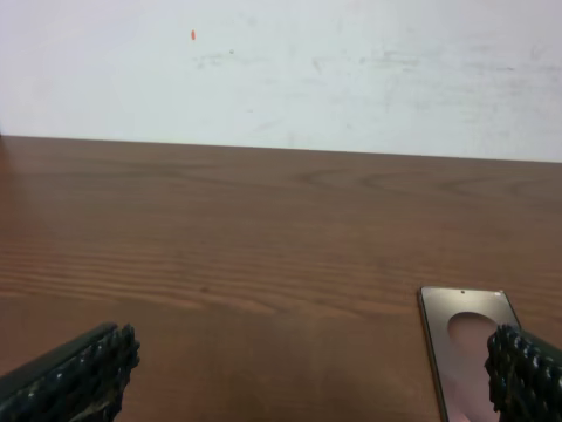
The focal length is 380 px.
Prompt: Between point 172,349 and point 441,198, how far is it (cm)? Just the number.
Response: 36.6

Prompt: Checking: how far is point 441,198 from my camera right now (cm)? Just the number.
Response: 48.0

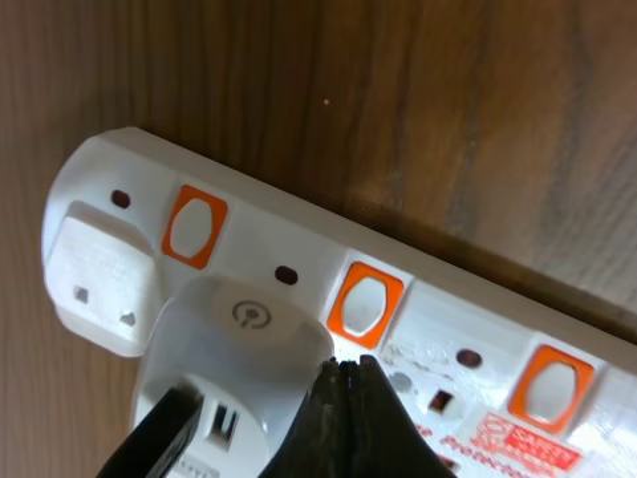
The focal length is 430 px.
Prompt: Between point 44,336 and point 3,57, how far is it (cm)? Just the number.
Response: 12.9

Prompt: Checking: how far is point 555,61 from my camera right now (cm)? Just the number.
Response: 10.3

